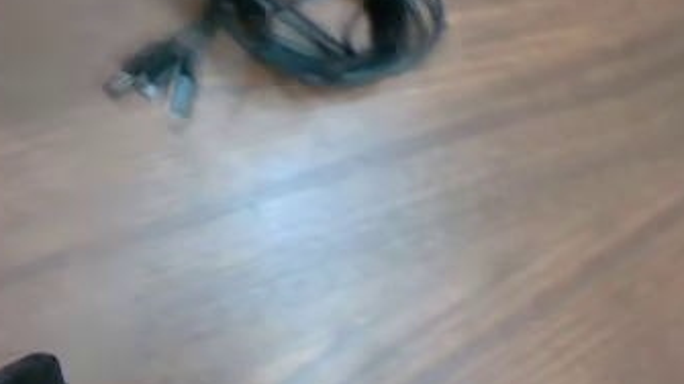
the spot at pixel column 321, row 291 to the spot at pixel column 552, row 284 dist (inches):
5.5
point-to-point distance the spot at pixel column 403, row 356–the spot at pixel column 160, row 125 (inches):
7.3
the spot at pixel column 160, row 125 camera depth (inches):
14.8
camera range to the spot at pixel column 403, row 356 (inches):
14.6
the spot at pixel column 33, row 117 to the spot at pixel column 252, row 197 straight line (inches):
4.8
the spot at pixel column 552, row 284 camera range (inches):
15.5
